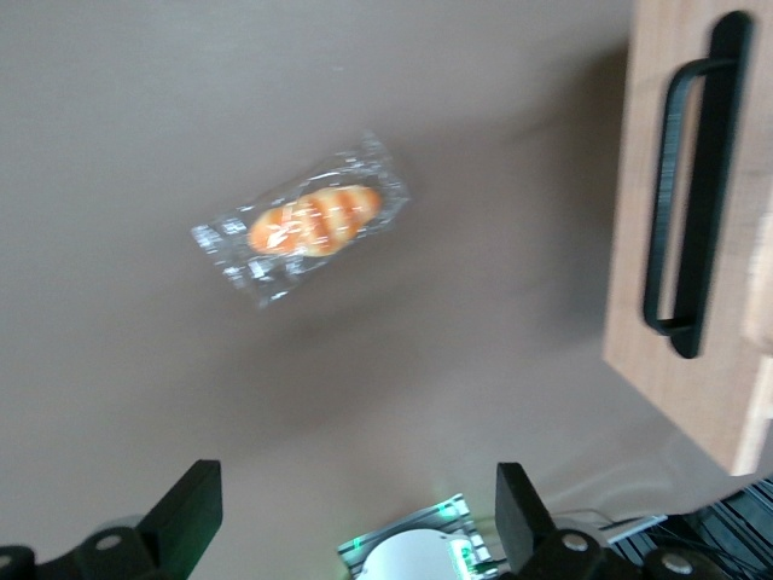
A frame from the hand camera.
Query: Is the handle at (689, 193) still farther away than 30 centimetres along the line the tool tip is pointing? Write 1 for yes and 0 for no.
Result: 0
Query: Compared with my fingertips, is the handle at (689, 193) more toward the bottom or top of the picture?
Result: Top
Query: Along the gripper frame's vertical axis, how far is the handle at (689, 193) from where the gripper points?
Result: 9.4 centimetres up
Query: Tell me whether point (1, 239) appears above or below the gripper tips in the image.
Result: Above
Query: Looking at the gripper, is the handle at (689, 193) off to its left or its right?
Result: Right
